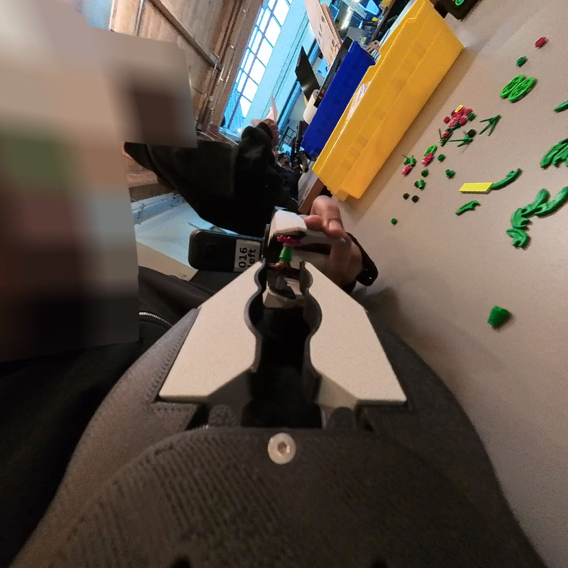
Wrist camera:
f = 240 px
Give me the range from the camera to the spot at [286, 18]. 194.7 inches.
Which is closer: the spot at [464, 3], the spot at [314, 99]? It's the spot at [464, 3].
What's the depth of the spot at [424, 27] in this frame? It's 14.1 inches away.
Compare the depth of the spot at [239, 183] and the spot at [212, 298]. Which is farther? That would be the spot at [239, 183].
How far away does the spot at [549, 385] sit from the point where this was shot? Maybe 4.3 inches.
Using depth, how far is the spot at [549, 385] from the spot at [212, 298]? Around 6.2 inches.
